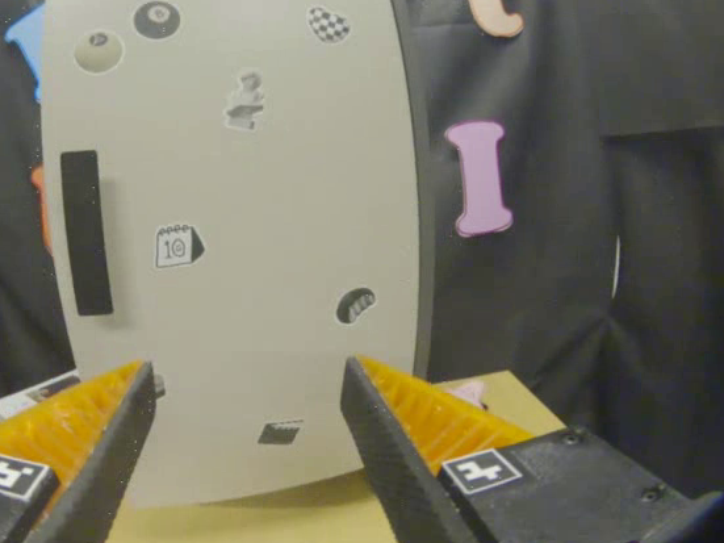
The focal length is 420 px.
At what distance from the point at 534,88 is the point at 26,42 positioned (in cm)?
134.3

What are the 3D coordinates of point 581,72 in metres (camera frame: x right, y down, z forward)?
(0.649, -0.540, 0.908)

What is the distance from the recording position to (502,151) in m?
0.961

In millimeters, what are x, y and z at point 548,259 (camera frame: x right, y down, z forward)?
(506, -11, 1051)

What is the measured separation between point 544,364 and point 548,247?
0.397 metres

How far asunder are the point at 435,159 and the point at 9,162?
3.525 feet

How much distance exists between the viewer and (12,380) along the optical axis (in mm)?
908

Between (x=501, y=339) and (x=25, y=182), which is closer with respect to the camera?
(x=25, y=182)

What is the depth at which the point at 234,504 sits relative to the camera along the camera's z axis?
1.913 ft

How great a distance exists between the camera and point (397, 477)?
0.101 meters

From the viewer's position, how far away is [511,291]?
107.2 cm

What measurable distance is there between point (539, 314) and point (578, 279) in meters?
0.154

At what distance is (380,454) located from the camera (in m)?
0.118

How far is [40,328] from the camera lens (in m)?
0.886

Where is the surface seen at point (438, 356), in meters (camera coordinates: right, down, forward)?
(0.217, 0.267, 1.122)

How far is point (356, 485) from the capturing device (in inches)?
26.01

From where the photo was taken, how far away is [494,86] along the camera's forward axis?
0.913 metres

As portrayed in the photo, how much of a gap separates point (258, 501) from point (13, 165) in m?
1.050

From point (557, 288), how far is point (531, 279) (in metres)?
0.098
